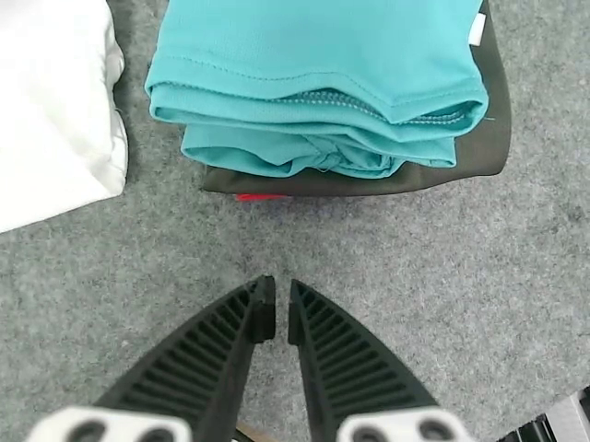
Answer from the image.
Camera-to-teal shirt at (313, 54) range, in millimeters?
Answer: Approx. 180 mm
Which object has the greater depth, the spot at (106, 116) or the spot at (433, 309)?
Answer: The spot at (433, 309)
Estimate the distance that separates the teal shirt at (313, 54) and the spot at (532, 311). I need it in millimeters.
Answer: Approx. 205 mm
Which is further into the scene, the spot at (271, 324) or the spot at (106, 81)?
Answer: The spot at (106, 81)
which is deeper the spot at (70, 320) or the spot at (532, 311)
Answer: The spot at (532, 311)
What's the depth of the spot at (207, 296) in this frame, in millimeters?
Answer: Approx. 220 mm
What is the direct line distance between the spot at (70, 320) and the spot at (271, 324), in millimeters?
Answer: Approx. 132 mm
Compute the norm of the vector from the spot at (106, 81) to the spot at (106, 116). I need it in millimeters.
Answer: Approx. 21 mm
